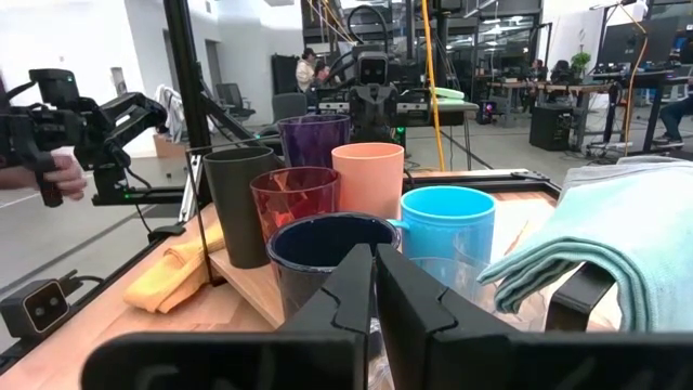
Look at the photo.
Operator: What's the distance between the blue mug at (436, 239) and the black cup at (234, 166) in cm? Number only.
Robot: 21.8
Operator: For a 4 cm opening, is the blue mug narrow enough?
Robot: No
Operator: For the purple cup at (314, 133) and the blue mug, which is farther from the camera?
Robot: purple cup
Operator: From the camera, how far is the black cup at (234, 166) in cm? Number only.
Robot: 37.1
